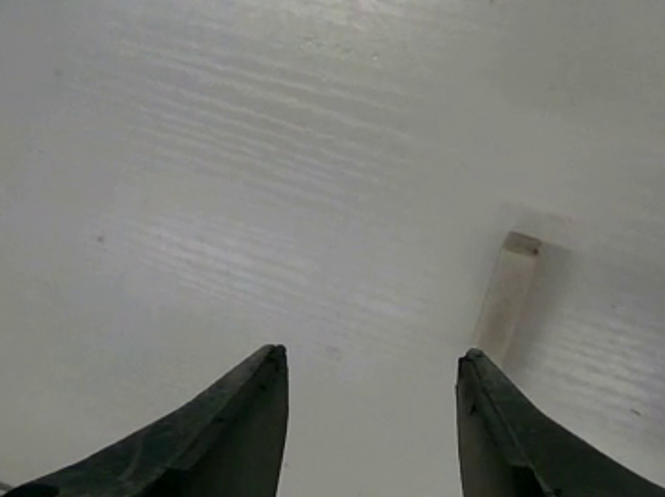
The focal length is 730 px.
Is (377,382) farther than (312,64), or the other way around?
(377,382)

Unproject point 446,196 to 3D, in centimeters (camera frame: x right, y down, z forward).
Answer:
(3.7, -1.7, 23.9)

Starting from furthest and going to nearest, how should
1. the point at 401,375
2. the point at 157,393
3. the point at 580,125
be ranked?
the point at 157,393
the point at 401,375
the point at 580,125

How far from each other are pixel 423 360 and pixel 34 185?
163mm

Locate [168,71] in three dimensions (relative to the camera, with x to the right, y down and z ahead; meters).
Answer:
(-0.056, -0.060, 0.258)

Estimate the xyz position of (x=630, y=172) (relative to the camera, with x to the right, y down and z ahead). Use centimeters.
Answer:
(9.1, -2.3, 21.7)

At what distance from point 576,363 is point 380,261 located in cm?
7.5

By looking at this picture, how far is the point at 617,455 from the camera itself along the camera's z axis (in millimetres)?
245

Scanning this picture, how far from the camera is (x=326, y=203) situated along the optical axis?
0.832ft

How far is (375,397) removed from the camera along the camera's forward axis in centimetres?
27.1

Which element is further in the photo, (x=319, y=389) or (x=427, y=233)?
(x=319, y=389)

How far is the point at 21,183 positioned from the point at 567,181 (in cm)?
20.4

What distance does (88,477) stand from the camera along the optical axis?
0.276 feet

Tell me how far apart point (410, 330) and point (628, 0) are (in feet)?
0.417

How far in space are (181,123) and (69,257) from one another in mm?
77

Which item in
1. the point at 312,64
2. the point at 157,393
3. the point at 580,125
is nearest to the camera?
the point at 580,125

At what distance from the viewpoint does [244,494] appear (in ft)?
0.367

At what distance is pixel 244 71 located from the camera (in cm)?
24.9

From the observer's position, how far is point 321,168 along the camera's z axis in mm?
250

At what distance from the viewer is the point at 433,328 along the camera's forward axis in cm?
25.5

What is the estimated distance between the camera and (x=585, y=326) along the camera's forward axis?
236 millimetres

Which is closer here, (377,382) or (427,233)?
(427,233)

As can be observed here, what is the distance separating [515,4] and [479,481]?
15.6 cm
